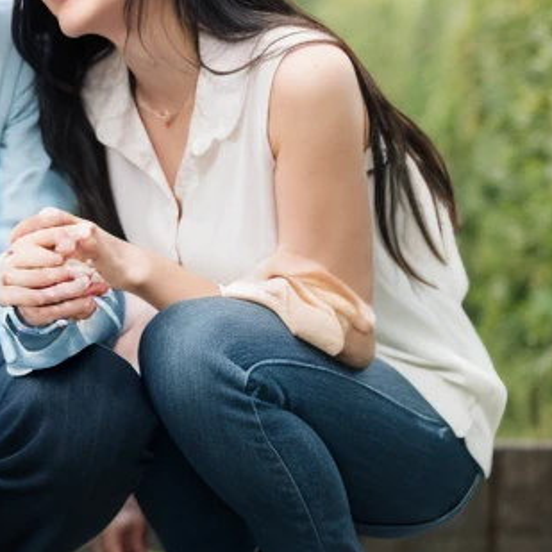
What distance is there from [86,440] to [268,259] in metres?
0.41

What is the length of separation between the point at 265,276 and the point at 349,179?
18cm

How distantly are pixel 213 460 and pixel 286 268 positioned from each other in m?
0.30

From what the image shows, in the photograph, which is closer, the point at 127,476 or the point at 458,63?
the point at 127,476

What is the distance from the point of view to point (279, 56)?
265cm

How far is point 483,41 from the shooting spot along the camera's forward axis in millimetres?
5774

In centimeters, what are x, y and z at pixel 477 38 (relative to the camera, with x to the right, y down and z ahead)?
(63, -75, 584)

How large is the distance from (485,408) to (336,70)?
55 cm

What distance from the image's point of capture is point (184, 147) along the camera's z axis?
108 inches

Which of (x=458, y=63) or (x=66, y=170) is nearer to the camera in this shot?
(x=66, y=170)

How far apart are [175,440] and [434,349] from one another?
0.44 m

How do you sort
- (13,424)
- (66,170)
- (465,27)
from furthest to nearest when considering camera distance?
(465,27) > (66,170) > (13,424)

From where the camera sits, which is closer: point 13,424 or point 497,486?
point 13,424

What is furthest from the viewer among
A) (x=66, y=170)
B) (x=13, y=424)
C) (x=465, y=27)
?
(x=465, y=27)

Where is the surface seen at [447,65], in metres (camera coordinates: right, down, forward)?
(0.58, -0.71, 6.27)

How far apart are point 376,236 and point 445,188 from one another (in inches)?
5.3

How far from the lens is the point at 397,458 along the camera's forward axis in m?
2.61

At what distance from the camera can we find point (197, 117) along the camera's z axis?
2695mm

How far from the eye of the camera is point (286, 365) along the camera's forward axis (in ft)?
8.12

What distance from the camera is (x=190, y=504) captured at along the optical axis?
262 cm

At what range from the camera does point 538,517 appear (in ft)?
11.9

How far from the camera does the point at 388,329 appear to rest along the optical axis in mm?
2739

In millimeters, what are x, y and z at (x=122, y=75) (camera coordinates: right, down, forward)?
(-234, -304, 2799)
